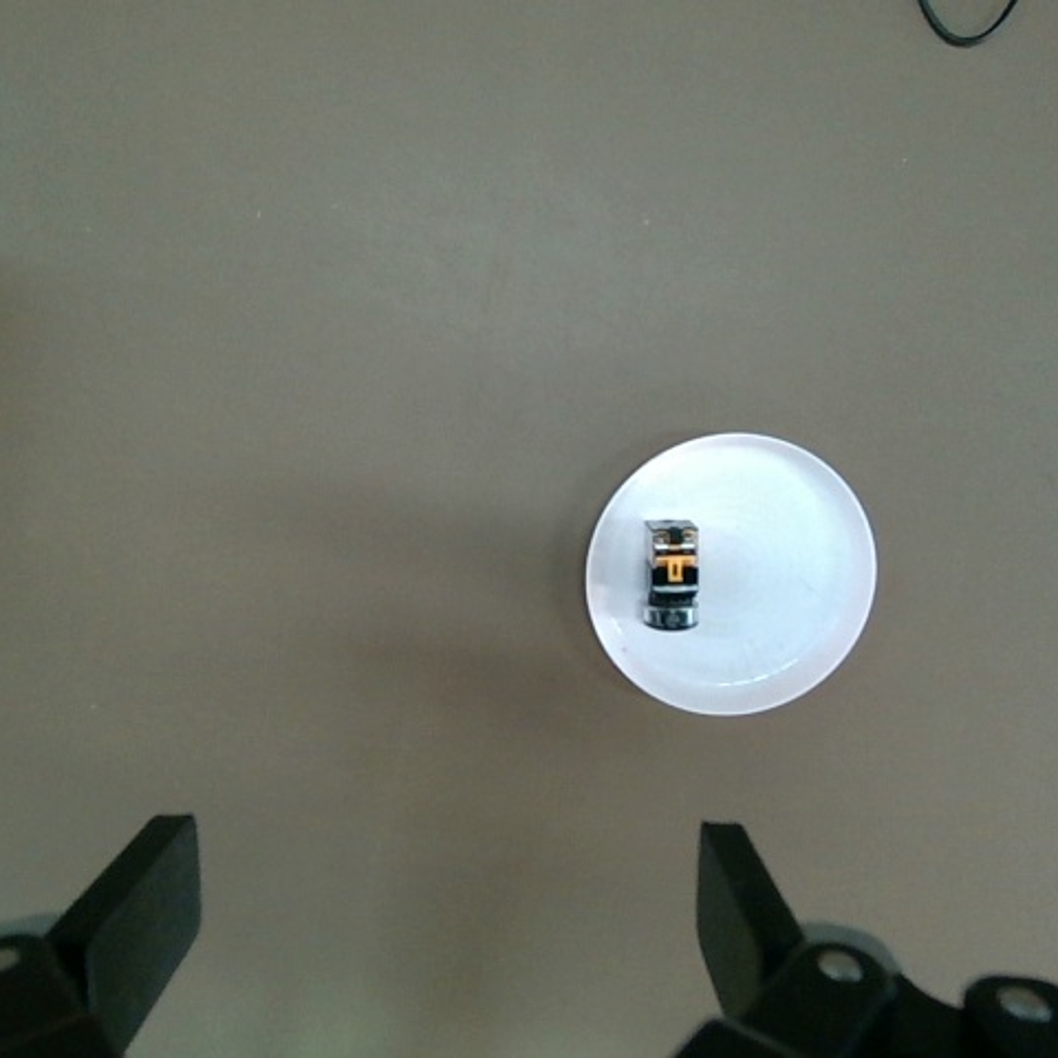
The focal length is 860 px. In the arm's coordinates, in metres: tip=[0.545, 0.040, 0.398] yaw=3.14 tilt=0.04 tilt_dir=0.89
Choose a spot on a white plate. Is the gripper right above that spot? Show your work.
White plate: at (783, 527)
Spot straight below the gripper: (507, 530)
Gap right in the picture ≈ 0.179 m
Gap up in the picture ≈ 0.000 m
Picture right, in the arm's axes = (cos(yaw), sin(yaw)) = (cos(3.14), sin(3.14)) = (-1.000, 0.002)
Picture up, in the arm's axes = (-sin(yaw), cos(yaw)) = (-0.002, -1.000)
Move = gap right × picture right + gap up × picture up = 0.179 × (-1.000, 0.002) + 0.000 × (-0.002, -1.000) = (-0.179, 0.000) m
Goal = tip + move = (0.545, 0.040) + (-0.179, 0.000) = (0.366, 0.040) m
Length of the move = √((-0.179)² + 0.000²) = 0.179 m
Lined up (within 0.02 m)? 0.179 ≥ 0.02, so no
